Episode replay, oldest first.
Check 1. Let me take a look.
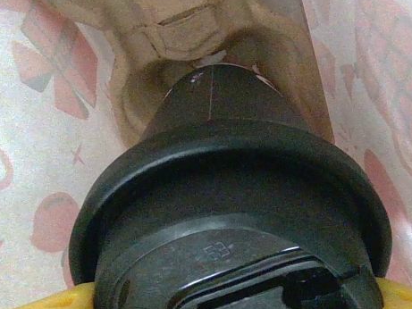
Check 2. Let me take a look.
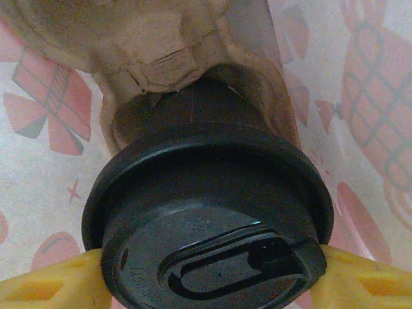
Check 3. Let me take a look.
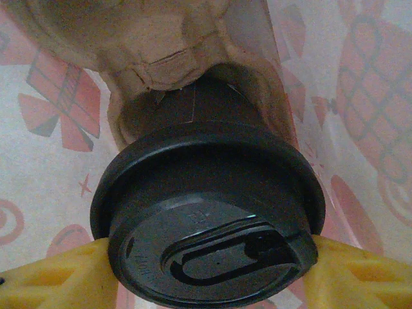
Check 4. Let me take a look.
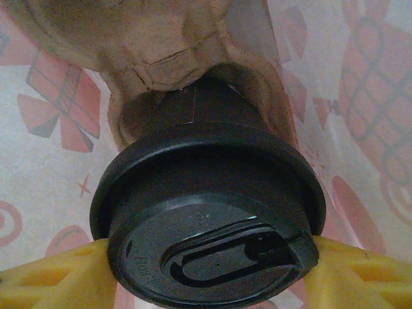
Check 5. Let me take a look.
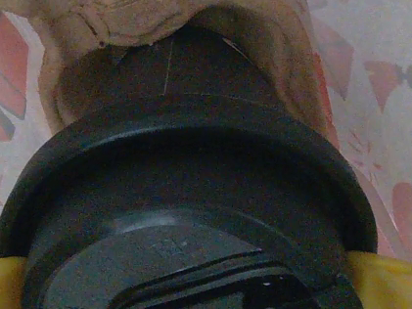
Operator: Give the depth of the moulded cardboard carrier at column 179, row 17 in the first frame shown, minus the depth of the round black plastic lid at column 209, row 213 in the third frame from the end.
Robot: 8.1 centimeters.
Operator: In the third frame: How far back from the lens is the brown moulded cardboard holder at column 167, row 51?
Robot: 12.1 centimeters.
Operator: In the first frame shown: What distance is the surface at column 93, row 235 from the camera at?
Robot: 8.6 centimeters.
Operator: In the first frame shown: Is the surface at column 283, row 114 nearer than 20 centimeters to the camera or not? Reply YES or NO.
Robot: YES.
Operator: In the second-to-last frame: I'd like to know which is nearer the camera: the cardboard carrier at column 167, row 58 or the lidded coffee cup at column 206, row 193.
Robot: The lidded coffee cup.
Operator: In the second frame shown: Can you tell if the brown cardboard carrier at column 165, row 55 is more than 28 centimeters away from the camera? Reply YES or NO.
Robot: NO.
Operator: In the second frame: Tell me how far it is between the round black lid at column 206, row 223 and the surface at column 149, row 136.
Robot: 3.0 centimeters.
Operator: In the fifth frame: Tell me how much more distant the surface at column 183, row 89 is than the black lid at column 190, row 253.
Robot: 2.7 centimeters.
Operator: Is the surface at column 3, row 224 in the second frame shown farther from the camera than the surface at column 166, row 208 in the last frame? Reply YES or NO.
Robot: YES.
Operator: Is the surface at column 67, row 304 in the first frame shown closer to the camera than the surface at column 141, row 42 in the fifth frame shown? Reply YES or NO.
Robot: YES.
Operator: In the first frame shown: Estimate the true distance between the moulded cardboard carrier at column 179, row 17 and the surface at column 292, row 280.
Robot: 11.7 centimeters.
